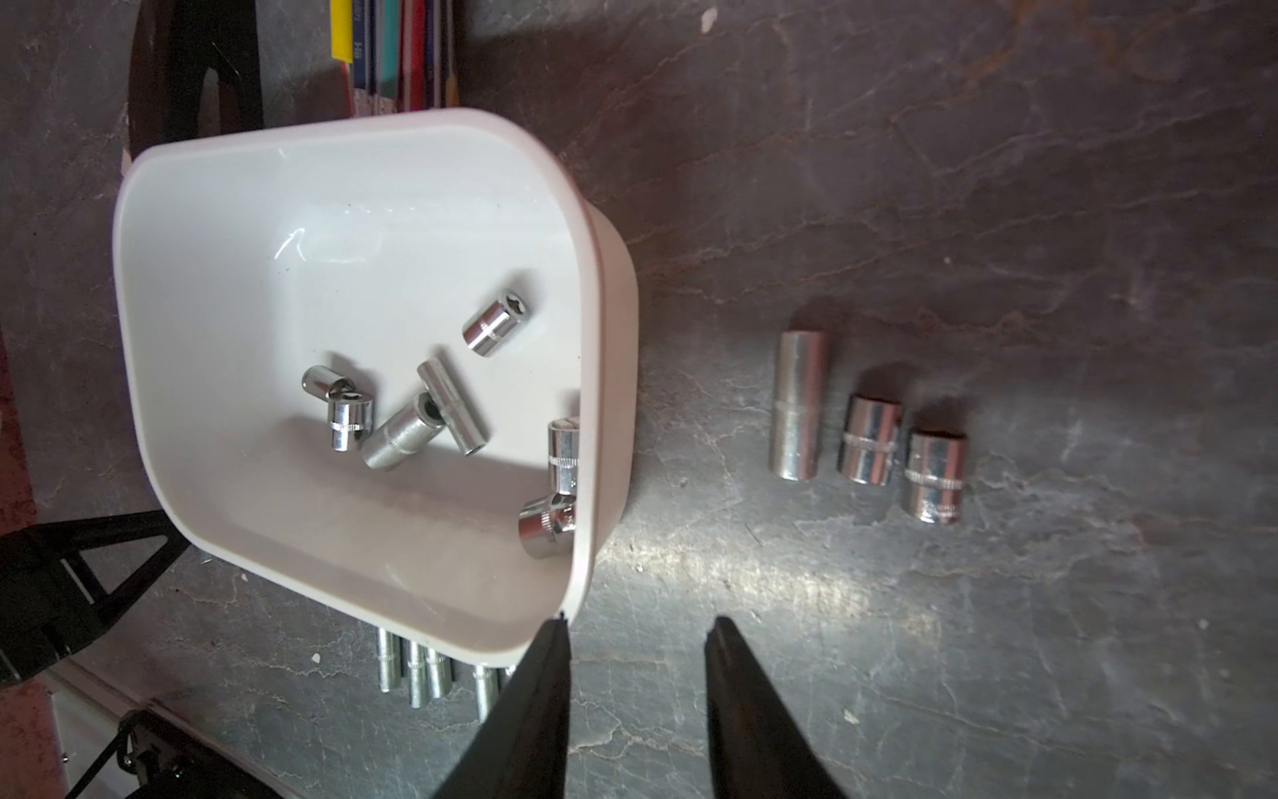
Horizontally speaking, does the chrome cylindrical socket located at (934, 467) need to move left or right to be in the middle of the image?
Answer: left
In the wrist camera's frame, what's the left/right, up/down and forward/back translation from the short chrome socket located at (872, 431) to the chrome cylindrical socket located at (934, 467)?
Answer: right by 1.6 cm, down by 1.0 cm, back by 0.6 cm
